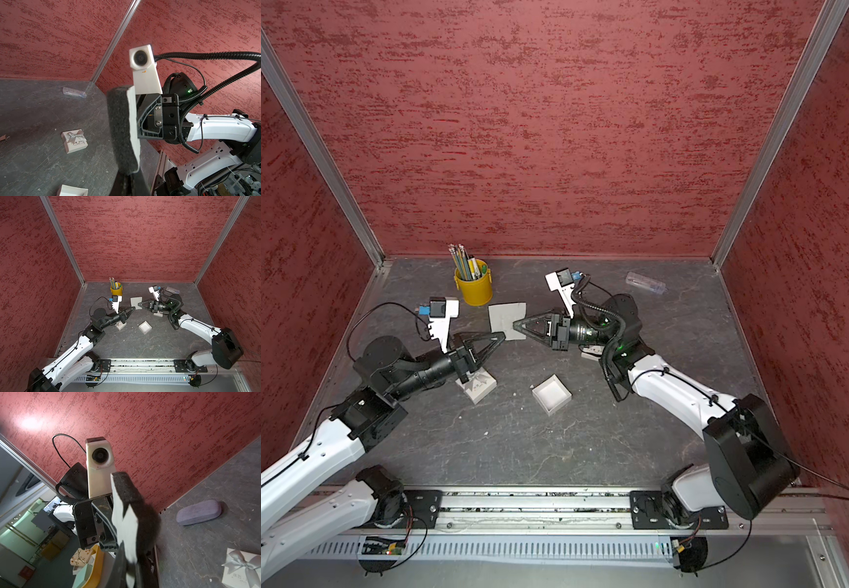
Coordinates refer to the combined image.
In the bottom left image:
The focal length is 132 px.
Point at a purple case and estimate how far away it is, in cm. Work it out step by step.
Position in the image: (198, 512)
Edge pixels: (176, 518), (220, 506)
Size in the image = √((220 − 176)² + (518 − 506)²) = 46 px
True size ≈ 15.4 cm
Distance = focal length × true size ÷ size in the image = 132 × 15.4 ÷ 46 = 44.2 cm
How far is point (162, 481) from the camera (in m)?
0.699
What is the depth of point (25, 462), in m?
0.690
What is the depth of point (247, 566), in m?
0.266
